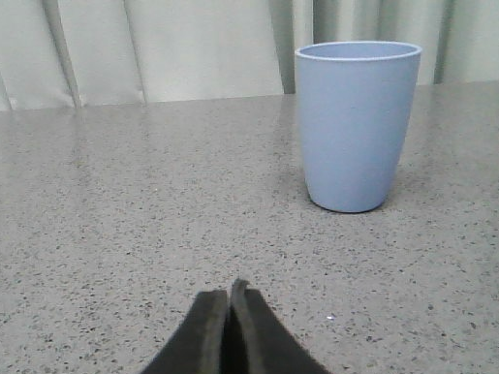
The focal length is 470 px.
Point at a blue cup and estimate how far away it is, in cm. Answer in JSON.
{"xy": [355, 86], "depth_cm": 27.8}
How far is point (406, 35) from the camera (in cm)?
66.1
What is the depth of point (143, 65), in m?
0.650
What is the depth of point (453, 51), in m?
0.702
